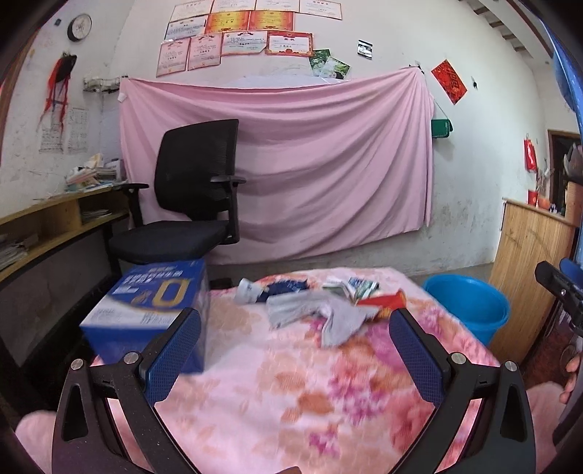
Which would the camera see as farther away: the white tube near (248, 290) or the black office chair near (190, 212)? The black office chair
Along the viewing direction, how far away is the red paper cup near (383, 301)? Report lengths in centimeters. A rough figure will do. 32 centimeters
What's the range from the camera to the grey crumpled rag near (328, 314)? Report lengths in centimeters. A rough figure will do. 30 centimeters
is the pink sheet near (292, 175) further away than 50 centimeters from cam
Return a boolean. True
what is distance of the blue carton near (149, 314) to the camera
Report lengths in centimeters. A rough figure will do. 21 centimeters
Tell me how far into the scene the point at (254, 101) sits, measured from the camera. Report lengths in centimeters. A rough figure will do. 98 centimeters
